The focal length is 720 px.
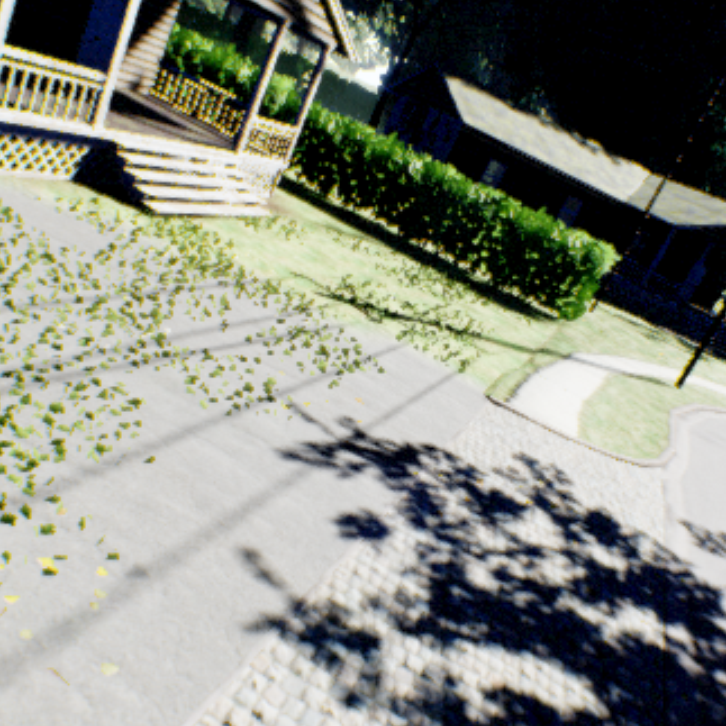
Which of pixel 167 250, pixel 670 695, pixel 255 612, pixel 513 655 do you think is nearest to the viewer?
pixel 255 612

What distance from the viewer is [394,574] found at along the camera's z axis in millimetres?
6773

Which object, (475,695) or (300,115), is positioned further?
(300,115)

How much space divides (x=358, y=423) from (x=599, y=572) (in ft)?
11.5

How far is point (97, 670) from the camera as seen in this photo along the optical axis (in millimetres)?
4636

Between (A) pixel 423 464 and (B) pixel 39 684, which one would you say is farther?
(A) pixel 423 464

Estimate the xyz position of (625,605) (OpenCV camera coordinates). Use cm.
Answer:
(297, 271, 793)

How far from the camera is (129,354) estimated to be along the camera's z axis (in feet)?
28.4

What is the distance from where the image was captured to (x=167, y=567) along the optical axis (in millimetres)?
5703

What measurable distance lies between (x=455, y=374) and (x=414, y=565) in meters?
6.54

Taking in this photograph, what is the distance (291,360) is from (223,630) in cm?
554

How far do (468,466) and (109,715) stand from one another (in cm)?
610

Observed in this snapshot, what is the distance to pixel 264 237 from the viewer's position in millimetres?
16461

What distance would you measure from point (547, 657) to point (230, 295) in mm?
7691

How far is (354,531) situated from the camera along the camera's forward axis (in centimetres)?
719

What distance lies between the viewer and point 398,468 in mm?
8826

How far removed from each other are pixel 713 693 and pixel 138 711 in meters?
5.71

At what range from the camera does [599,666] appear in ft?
21.9

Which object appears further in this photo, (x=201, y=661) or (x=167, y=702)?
(x=201, y=661)

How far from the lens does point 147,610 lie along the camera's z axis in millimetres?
5236

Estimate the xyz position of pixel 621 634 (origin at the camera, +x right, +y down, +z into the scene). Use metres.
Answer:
(2.70, 2.81, 7.33)

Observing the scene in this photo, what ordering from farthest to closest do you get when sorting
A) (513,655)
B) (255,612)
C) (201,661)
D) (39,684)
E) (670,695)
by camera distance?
(670,695) → (513,655) → (255,612) → (201,661) → (39,684)

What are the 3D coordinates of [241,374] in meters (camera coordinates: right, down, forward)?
(-1.54, 0.13, 9.41)
